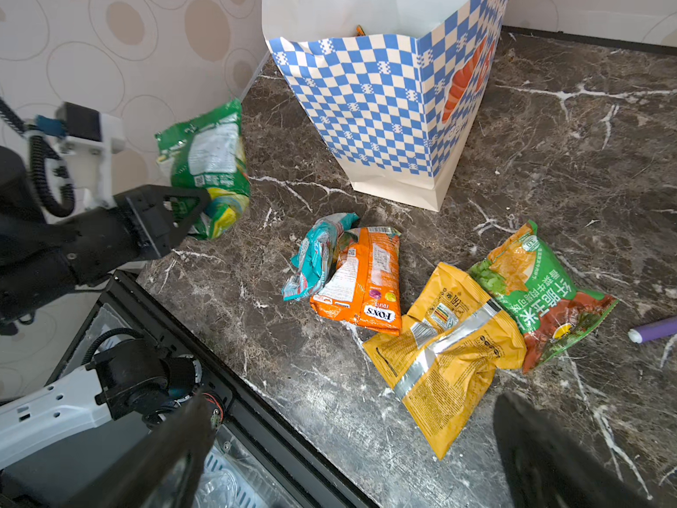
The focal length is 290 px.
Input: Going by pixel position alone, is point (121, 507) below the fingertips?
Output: yep
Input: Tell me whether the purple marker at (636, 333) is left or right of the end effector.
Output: right
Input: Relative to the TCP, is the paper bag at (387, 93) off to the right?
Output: yep
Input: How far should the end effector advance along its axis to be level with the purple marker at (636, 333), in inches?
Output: 7.8
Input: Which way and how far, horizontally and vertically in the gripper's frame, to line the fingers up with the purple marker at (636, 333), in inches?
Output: 12.8 to the right / 5.9 down
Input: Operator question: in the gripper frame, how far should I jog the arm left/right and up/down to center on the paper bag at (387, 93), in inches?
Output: 1.2 to the right / 3.2 up
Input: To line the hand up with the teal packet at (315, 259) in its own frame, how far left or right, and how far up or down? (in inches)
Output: 2.1 to the left / 4.2 down
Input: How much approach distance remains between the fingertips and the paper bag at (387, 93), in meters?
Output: 0.241
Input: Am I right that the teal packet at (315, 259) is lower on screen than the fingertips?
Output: nope
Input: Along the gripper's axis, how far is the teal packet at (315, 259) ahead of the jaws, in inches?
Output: 11.2
